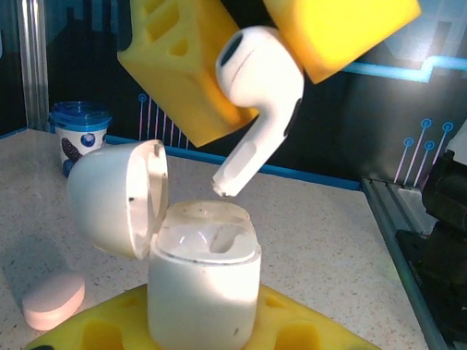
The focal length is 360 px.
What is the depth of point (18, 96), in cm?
78.9
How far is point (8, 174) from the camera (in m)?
0.573
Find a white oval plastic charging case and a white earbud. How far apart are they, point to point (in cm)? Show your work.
White oval plastic charging case: at (201, 246), depth ~ 6.0 cm
White earbud: at (258, 75), depth ~ 6.0 cm
Offset across the image ~ 3.0 cm
Depth offset = 6.0 - 6.0 = 0.0 cm
Straight-line distance = sqrt(offset across the image**2 + depth offset**2) = sqrt(3.0**2 + 0.0**2) = 3.0 cm
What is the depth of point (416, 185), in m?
0.695
